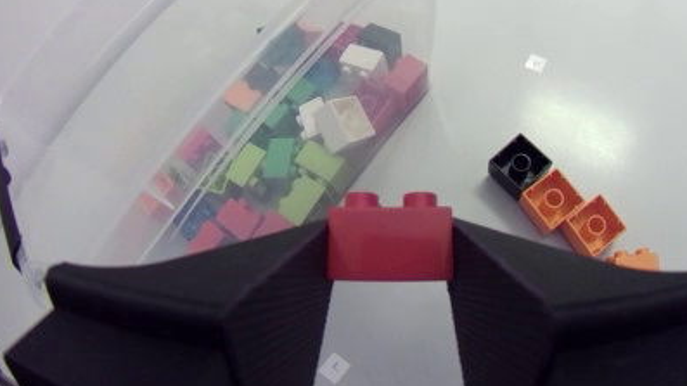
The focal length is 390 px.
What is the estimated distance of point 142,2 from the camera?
22.6 centimetres

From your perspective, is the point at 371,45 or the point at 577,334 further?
the point at 371,45

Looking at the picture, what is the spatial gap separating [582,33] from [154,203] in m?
0.350

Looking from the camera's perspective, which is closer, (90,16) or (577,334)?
(577,334)

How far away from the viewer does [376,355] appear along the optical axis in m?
0.244

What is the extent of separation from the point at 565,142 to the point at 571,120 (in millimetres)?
21

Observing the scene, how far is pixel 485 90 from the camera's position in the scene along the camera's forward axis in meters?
0.290

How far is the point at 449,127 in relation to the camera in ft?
0.944

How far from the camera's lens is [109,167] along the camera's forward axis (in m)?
0.266

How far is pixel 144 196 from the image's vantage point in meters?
0.115

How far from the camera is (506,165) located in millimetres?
256

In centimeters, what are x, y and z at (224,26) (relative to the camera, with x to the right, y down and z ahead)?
(-10.0, -12.9, 28.5)

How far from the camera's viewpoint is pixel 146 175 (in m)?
0.116

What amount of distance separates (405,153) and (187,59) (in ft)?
0.607

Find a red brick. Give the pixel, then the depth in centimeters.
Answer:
[388,232], 9.9 centimeters

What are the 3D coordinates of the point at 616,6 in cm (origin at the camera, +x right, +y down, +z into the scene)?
(26.6, -17.3, 28.1)

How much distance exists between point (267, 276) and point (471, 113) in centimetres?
26.3

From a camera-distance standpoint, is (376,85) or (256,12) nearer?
(376,85)
